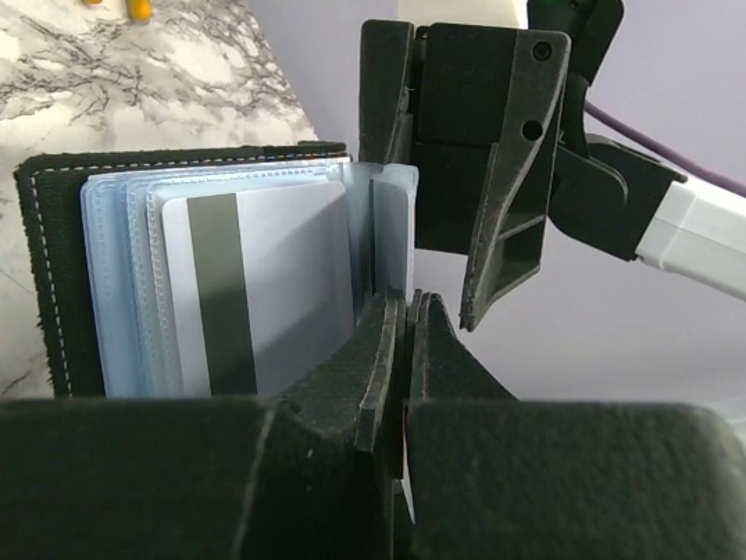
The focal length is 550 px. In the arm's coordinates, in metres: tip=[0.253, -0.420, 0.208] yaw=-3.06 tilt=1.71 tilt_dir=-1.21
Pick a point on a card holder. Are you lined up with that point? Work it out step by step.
Card holder: pixel (50, 181)
Spot straight below the gripper: (330, 338)
Error right in the picture ≈ -0.074 m
Error up in the picture ≈ -0.008 m, ignoring height (the point only appears above the landing spot because of the viewpoint)
Picture right, in the arm's axes = (cos(yaw), sin(yaw)) = (cos(-3.06), sin(-3.06)) = (-0.997, -0.082)
Picture up, in the arm's axes = (-sin(yaw), cos(yaw)) = (0.082, -0.997)
Move = error right × picture right + error up × picture up = -0.074 × (-0.997, -0.082) + (-0.008) × (0.082, -0.997) = (0.073, 0.014) m
New position = tip + move = (0.253, -0.420) + (0.073, 0.014) = (0.326, -0.406) m
Length of the move = √(0.073² + 0.014²) = 0.074 m
Lined up (within 0.02 m)? 0.074 ≥ 0.02, so no
